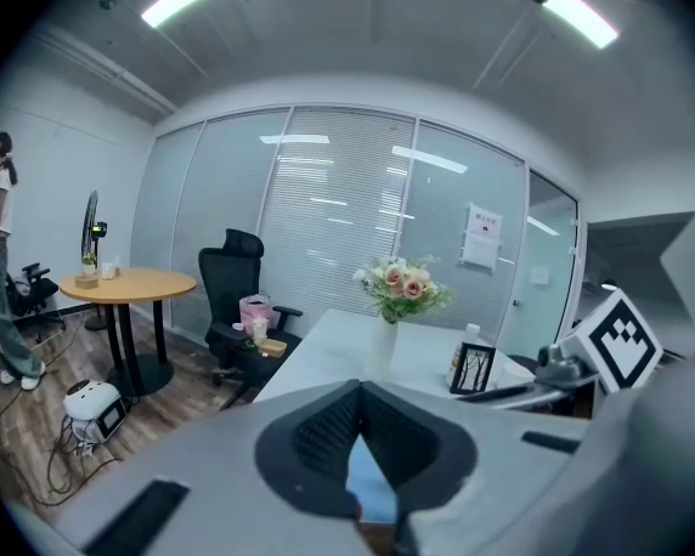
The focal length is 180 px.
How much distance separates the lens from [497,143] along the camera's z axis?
3.817 feet

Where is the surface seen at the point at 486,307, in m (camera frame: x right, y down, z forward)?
(1.161, 0.239, 1.277)

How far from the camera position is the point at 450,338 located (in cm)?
91.2

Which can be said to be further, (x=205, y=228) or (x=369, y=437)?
(x=205, y=228)

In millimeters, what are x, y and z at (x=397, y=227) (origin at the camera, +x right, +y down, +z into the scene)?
(369, -378, 1305)

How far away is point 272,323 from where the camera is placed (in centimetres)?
139.7

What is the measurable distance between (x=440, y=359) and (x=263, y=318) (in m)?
1.052

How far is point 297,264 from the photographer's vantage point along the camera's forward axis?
4.567 ft

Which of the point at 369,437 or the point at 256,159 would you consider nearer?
the point at 369,437

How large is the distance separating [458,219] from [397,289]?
4.150 feet

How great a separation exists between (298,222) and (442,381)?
4.436 feet

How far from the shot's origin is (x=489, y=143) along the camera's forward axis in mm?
1184

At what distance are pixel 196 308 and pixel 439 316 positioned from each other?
2.198 meters

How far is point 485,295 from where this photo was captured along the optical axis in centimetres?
127.2

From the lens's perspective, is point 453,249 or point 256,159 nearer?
point 453,249

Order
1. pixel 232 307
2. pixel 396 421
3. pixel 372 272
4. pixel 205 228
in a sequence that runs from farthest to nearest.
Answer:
pixel 205 228 → pixel 232 307 → pixel 372 272 → pixel 396 421

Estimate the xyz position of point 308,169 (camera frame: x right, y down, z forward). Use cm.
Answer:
(-32.1, -86.5, 134.7)

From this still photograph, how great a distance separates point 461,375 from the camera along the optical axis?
422 millimetres

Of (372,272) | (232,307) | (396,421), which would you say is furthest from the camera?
(232,307)

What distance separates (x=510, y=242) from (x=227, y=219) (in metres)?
2.448

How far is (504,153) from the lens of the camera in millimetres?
1184

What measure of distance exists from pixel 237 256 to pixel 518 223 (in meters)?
2.273

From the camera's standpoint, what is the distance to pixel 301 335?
141.3cm
